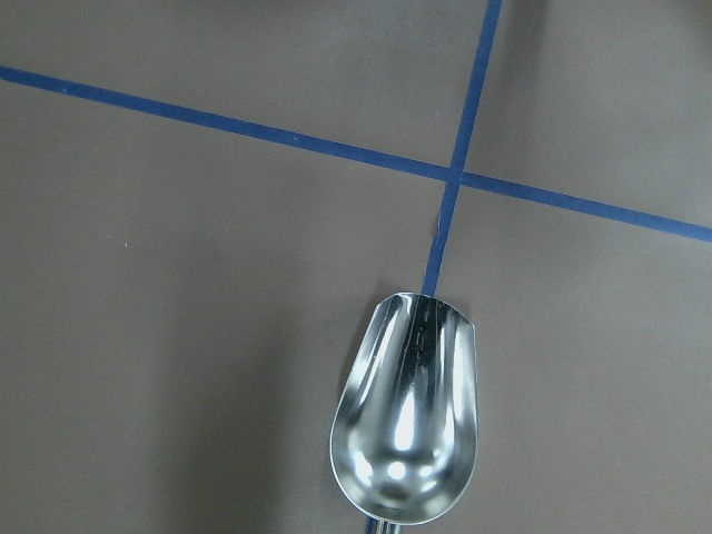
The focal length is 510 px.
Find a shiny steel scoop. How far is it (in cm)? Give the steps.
Position in the image: (404, 428)
Edges: (336, 412), (476, 412)
Size in the image = 476 - 336 = 140 px
Real size ≈ 9.7 cm
Depth = focal length * real size / size in the image = 510 * 9.7 / 140 = 35.3 cm
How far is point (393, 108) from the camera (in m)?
0.37
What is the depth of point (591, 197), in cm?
37.8
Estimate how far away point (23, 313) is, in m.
0.37
